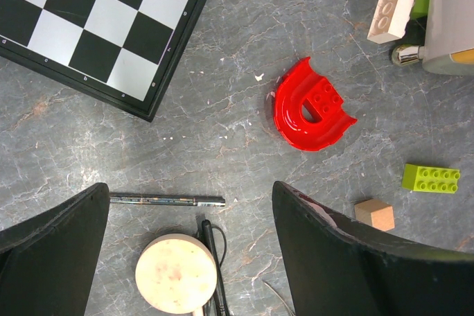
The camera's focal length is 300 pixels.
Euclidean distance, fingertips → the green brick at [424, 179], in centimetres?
36.5
